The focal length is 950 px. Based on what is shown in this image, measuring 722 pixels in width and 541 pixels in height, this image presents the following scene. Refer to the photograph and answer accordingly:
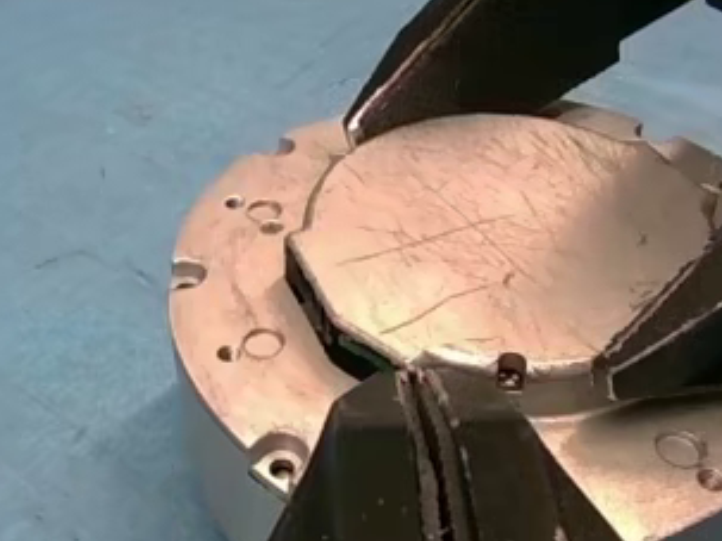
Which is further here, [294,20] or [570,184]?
[294,20]

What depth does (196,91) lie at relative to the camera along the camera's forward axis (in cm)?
26.1

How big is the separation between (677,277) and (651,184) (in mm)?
29

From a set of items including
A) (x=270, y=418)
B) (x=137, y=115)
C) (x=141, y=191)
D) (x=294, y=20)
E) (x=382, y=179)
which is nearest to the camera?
(x=270, y=418)

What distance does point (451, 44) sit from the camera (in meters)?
0.146

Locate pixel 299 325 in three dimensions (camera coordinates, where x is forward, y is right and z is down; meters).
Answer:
(0.117, -0.008, 0.007)

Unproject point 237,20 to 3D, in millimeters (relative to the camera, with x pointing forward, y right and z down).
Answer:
(307, -40, -80)

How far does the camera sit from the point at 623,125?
0.511ft

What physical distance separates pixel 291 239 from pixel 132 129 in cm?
13.4

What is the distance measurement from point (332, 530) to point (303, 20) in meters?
0.261

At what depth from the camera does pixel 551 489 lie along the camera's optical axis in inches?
2.97

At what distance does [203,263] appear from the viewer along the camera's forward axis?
0.408 ft

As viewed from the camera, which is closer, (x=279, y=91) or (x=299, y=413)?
(x=299, y=413)

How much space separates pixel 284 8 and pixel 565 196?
208 mm

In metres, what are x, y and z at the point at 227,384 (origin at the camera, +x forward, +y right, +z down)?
(0.110, -0.016, 0.014)

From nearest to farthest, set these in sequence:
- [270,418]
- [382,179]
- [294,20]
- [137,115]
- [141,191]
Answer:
[270,418]
[382,179]
[141,191]
[137,115]
[294,20]

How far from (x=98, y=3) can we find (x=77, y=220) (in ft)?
0.446

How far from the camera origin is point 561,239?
0.128 m

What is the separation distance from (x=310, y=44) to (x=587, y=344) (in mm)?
203

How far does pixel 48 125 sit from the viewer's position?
0.784ft

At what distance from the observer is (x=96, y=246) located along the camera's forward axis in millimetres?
196

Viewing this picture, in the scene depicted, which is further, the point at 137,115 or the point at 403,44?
the point at 137,115

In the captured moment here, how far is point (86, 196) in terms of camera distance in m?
0.213
